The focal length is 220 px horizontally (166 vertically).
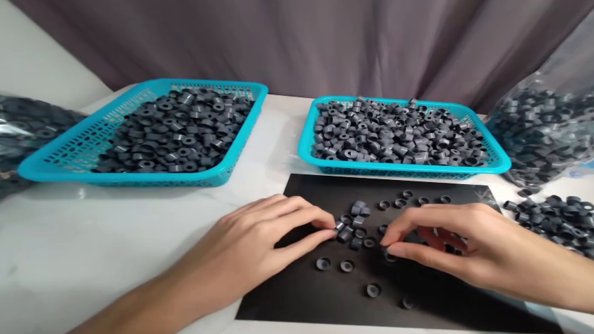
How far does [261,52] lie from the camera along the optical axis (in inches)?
16.81

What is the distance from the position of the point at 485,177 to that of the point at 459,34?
297 mm

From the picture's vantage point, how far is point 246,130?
327mm

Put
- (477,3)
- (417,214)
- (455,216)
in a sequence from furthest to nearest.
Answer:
1. (477,3)
2. (417,214)
3. (455,216)

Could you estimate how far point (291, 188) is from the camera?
32.0cm

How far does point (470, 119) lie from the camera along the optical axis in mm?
318

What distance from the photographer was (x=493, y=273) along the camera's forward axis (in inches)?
4.75

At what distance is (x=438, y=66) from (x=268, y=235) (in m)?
0.437

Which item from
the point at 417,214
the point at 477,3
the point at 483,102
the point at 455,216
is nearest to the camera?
the point at 455,216

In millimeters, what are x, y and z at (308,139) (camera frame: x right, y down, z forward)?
(17, -50, 311)

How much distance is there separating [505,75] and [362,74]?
0.887ft

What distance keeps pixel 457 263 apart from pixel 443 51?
16.20 inches

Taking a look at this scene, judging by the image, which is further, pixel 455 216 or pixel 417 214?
pixel 417 214

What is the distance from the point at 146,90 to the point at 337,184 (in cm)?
38.8

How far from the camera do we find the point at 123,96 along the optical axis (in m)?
0.406

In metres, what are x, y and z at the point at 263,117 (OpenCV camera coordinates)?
(-0.058, -0.124, 0.449)

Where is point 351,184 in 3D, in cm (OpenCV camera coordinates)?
(8.0, 3.3, 31.6)

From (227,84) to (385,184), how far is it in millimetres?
368

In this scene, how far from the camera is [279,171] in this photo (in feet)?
1.124

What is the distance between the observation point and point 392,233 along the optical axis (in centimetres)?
17.7

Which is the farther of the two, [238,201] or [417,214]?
[238,201]

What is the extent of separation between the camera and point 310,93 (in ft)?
1.587
